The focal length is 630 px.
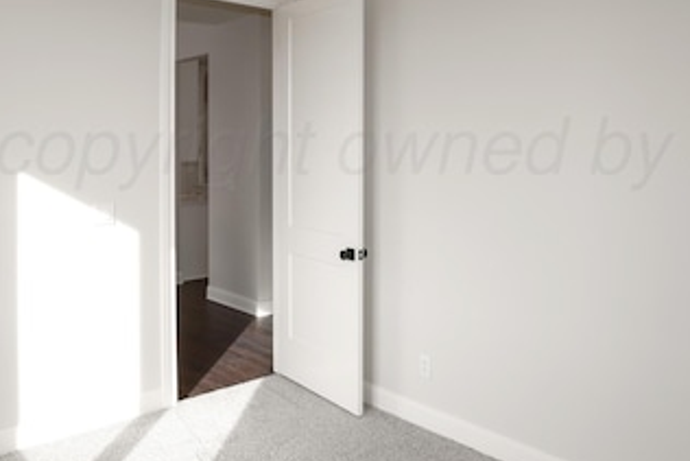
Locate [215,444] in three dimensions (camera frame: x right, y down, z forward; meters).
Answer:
(-0.65, 1.02, 3.16)

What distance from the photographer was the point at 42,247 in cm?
299

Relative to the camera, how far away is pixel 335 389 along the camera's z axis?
368cm

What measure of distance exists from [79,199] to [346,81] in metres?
1.55

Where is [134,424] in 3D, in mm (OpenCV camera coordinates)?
(-1117, 1001, 3352)

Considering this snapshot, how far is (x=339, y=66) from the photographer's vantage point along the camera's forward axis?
3.43 meters

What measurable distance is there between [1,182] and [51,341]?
2.73 feet

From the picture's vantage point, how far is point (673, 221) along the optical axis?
8.26 ft

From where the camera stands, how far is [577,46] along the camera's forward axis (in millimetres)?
2683

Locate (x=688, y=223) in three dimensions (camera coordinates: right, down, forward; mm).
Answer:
(1284, -41, 2483)

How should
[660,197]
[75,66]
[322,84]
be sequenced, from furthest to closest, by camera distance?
[322,84] > [75,66] > [660,197]

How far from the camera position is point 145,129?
10.8 ft

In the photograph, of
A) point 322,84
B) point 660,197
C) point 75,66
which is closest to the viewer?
point 660,197

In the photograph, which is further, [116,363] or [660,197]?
[116,363]

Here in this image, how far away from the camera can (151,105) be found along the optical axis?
10.8 feet

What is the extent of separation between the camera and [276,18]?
3841mm

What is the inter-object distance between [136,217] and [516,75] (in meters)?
2.07

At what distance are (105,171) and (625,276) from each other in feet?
8.12

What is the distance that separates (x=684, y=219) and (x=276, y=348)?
2.51m

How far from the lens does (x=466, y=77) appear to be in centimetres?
307

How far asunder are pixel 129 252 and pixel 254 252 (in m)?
2.23

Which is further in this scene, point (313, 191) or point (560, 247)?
point (313, 191)

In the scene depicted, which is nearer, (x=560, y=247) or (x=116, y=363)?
(x=560, y=247)
